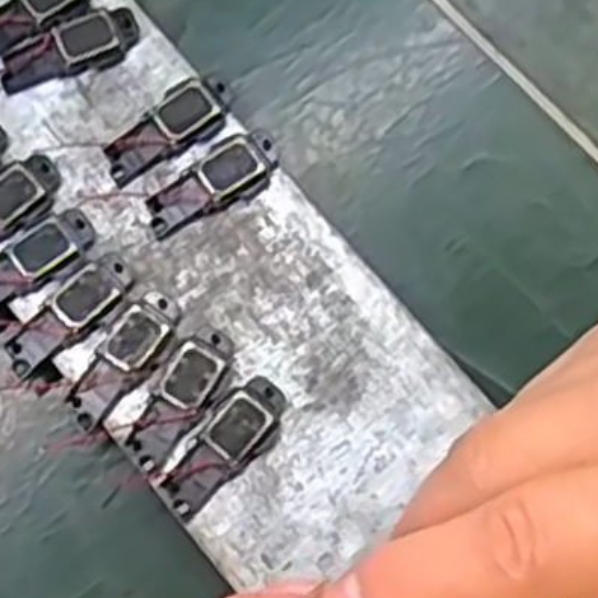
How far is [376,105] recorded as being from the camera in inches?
12.18

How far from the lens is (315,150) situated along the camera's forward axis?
30.5cm

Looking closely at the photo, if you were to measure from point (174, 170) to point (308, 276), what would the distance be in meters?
0.046

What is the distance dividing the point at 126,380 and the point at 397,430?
2.74 inches

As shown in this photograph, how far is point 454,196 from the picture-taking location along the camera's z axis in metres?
0.302

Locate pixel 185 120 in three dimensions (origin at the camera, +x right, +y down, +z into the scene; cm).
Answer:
(-3.0, -4.7, 29.5)

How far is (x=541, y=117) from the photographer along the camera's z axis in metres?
0.310

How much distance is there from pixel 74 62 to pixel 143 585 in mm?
141

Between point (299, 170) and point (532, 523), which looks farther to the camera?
point (299, 170)

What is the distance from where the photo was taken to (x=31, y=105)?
11.82 inches

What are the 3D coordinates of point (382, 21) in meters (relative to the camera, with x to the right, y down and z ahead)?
(0.023, -0.078, 0.316)

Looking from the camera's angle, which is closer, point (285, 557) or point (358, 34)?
point (285, 557)

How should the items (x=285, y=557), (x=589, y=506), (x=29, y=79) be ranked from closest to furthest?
(x=589, y=506) < (x=285, y=557) < (x=29, y=79)

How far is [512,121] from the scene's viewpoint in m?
0.309

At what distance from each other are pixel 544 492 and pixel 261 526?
9.6 cm

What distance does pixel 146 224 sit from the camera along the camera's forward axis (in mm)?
290

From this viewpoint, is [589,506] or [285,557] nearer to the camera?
[589,506]

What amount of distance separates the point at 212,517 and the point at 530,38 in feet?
0.527

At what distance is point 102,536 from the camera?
0.276 metres

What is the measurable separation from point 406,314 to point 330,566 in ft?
0.220

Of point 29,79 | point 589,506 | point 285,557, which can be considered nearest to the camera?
point 589,506

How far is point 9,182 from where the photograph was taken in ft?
0.951

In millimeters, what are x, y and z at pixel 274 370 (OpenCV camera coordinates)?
(-6, 18, 280)
